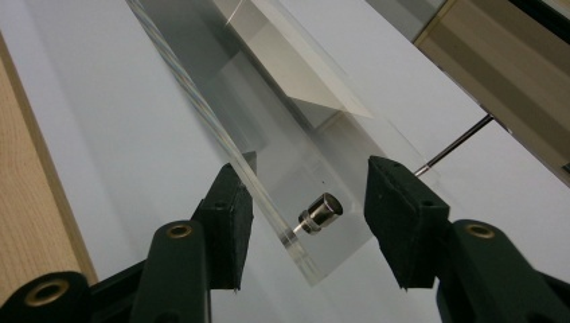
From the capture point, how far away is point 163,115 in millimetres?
196

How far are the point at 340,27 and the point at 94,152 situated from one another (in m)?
0.348

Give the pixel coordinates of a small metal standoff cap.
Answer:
(321, 213)

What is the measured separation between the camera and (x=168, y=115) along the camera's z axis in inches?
7.78

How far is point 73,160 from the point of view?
160 mm

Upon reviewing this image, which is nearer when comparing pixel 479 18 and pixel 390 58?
pixel 390 58

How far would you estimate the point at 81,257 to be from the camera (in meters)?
0.150

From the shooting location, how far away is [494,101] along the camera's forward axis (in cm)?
125.0

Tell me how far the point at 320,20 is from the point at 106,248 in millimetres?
360

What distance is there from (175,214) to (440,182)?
23.3cm

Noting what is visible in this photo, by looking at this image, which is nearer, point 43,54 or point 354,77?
point 43,54

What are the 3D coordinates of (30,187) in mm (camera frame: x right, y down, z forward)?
(-140, 15, 160)

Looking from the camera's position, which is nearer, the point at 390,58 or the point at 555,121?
the point at 390,58

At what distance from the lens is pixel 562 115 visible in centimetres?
109.6

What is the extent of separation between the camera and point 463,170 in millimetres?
302

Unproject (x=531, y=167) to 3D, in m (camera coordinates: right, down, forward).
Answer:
(0.316, 0.008, 0.371)

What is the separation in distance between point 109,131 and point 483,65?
148.0 centimetres

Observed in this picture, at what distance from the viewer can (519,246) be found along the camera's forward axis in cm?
25.9
